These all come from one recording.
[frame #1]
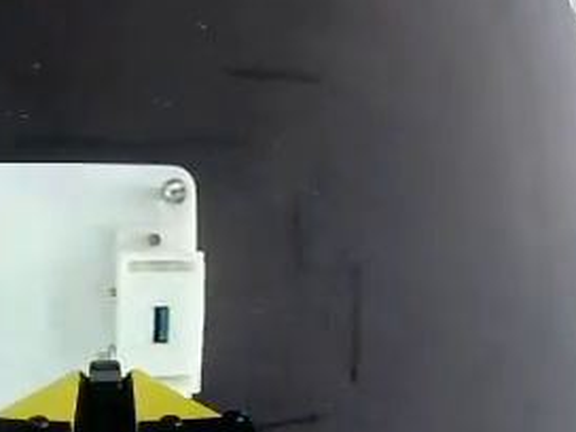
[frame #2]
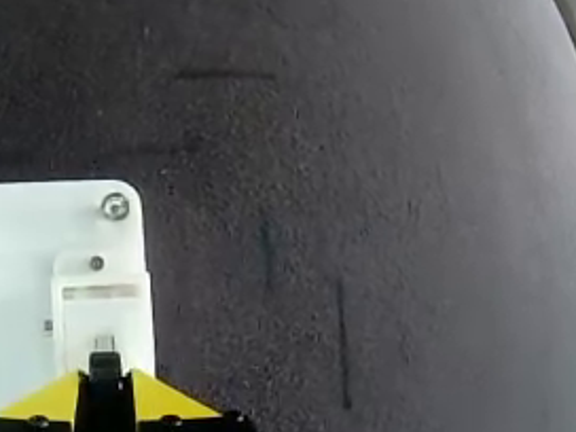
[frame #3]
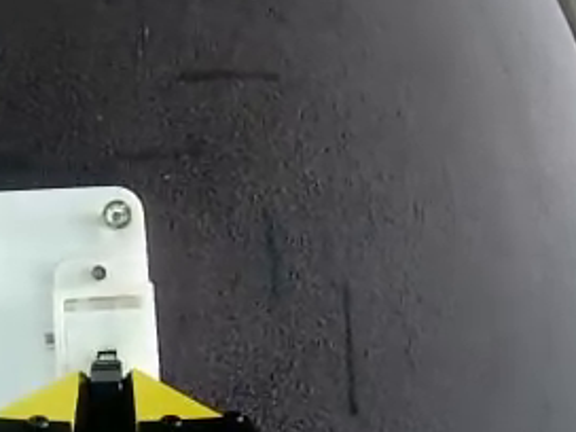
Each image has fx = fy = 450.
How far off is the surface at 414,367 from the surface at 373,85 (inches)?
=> Roughly 5.1 inches
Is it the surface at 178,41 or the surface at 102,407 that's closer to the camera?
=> The surface at 102,407
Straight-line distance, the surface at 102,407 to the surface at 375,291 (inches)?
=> Roughly 5.1 inches
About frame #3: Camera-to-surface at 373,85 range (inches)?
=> Roughly 8.3 inches
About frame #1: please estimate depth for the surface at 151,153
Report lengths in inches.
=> Roughly 6.8 inches
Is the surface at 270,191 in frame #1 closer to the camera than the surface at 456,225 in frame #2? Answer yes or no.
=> Yes
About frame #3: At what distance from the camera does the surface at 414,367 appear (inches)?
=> Roughly 7.7 inches
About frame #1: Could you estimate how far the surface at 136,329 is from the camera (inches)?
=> Roughly 5.5 inches
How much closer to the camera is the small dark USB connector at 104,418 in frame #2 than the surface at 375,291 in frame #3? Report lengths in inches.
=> 4.0 inches
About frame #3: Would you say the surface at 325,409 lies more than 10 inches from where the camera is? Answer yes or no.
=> No
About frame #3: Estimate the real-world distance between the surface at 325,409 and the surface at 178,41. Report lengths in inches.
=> Roughly 6.3 inches
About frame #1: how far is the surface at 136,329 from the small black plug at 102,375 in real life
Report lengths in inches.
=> Roughly 1.7 inches
